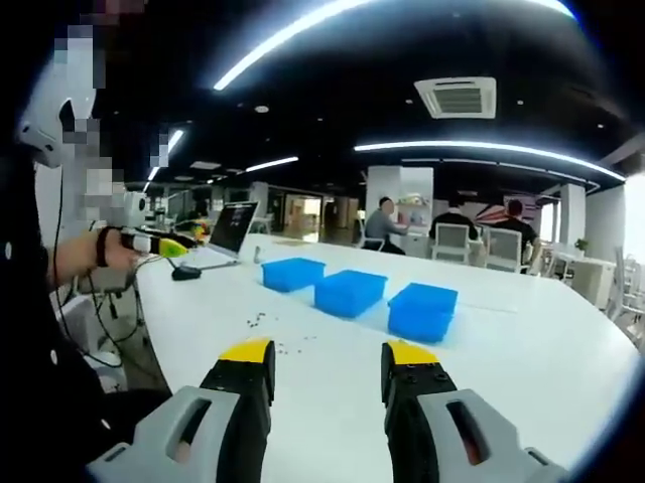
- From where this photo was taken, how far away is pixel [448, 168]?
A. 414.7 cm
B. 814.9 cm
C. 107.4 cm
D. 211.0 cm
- A
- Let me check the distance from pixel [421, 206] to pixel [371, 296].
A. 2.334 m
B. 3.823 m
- B
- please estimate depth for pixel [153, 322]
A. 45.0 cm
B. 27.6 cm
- B
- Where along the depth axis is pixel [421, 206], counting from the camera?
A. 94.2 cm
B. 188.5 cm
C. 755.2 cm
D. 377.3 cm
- D
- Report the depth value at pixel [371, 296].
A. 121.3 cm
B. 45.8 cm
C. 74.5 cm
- B
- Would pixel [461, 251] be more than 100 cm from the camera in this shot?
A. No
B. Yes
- B
